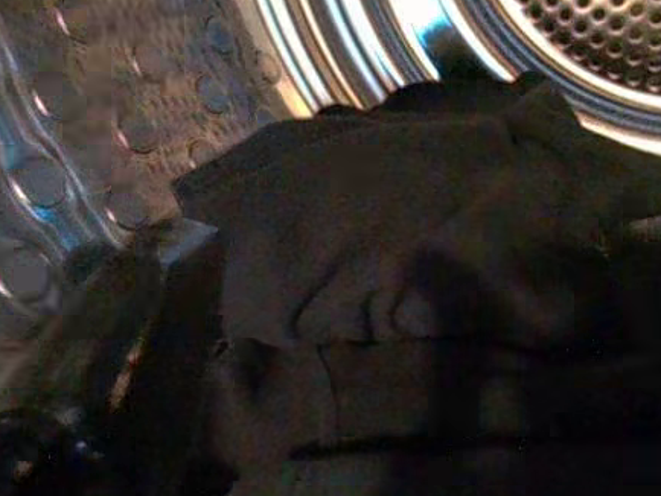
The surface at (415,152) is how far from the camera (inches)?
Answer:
8.6 in
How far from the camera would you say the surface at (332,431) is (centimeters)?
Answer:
19.4 cm
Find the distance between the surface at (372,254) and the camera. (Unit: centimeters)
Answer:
21.4 cm
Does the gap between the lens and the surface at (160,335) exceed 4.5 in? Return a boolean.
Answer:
false
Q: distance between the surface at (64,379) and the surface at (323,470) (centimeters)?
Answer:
13.8 cm
